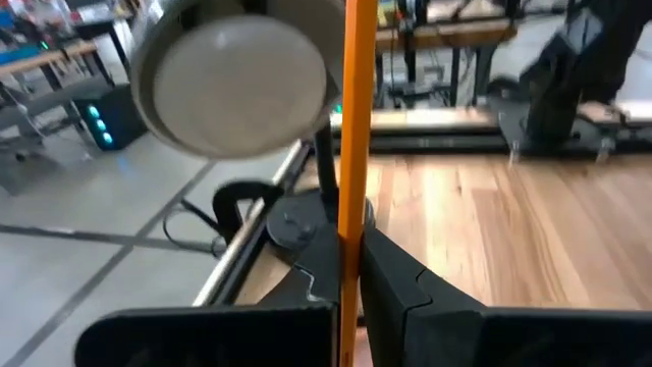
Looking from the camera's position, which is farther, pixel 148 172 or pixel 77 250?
pixel 148 172

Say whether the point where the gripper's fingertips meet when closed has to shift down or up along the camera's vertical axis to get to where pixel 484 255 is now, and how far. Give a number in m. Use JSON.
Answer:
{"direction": "down", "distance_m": 0.051}

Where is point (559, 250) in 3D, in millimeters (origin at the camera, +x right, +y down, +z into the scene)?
(232, 64, 328)

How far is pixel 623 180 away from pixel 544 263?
0.633 ft

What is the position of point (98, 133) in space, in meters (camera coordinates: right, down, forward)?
(-2.118, -0.493, 3.011)

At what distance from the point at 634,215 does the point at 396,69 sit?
2.665m

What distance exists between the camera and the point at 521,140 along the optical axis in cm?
46.7

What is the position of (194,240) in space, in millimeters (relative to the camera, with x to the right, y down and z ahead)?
(-744, 297, 1827)

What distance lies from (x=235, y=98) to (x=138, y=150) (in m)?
3.333

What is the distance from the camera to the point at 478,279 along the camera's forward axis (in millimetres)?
312

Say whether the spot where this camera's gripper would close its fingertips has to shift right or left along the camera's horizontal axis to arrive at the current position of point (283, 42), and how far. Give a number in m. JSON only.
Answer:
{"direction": "left", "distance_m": 0.032}

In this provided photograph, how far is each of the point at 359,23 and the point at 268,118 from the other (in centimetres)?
12.5

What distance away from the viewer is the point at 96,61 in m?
3.194

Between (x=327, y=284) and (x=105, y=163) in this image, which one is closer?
(x=327, y=284)

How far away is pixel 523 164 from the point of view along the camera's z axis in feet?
1.507

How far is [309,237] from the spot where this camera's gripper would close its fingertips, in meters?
0.249

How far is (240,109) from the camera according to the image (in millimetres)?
180

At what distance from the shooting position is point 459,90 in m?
2.482

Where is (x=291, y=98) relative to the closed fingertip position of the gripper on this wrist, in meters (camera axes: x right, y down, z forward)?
(-0.031, -0.069, 0.077)

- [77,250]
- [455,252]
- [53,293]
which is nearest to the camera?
[455,252]

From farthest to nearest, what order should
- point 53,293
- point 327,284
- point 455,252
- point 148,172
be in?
point 148,172
point 53,293
point 455,252
point 327,284

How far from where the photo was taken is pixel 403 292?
0.064 meters

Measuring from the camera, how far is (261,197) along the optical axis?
43.4 centimetres

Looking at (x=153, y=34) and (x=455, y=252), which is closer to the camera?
(x=153, y=34)

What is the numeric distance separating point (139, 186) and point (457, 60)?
2536mm

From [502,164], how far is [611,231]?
157mm

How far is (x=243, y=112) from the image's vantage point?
0.596 feet
